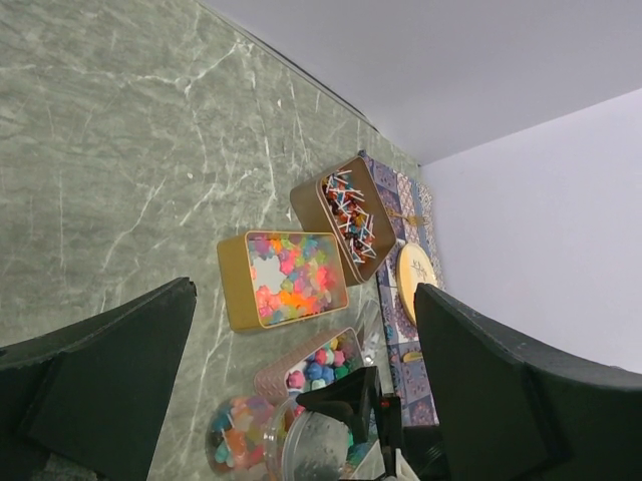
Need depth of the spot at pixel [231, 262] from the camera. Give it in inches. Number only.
18
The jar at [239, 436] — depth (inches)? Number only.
16
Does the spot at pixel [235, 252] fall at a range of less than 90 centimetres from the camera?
Yes.
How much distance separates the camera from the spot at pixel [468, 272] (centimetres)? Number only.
107
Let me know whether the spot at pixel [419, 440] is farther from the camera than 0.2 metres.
Yes.
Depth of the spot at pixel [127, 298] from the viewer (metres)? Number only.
0.38
